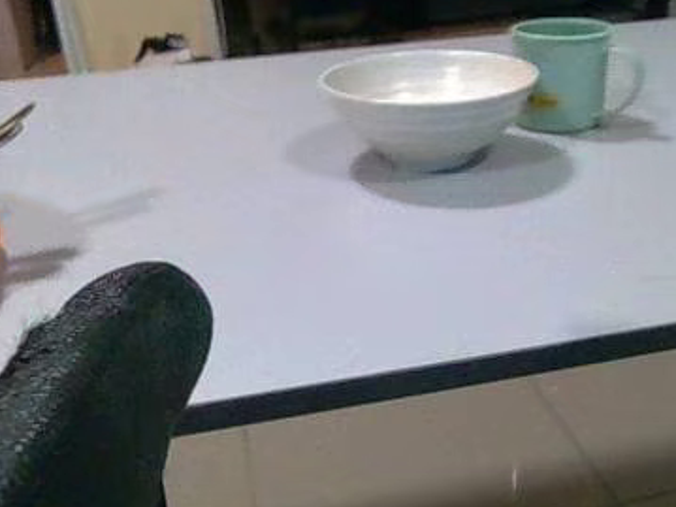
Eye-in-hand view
Find out if the spot at pixel 560,338 is farther than 76 cm from the camera
(Y/N)

N

Estimate the distance between the camera and the spot at pixel 405,247. Answer in cm.

43.8

Tell me if the spot at pixel 255,200 is nearer to the camera than 20 cm. (Y/N)

N

How far does the camera sit from the spot at pixel 658,129? Answer in cm.

58.7

Now determine: the spot at pixel 543,330 or the spot at pixel 652,127, which is farther from the camera?

spot at pixel 652,127

Depth reading at the spot at pixel 324,319? Answer in cm.

37.6

In three-dimensional space, how far apart are the spot at pixel 324,319 and the spot at pixel 255,200? Answer in cm.

15.8

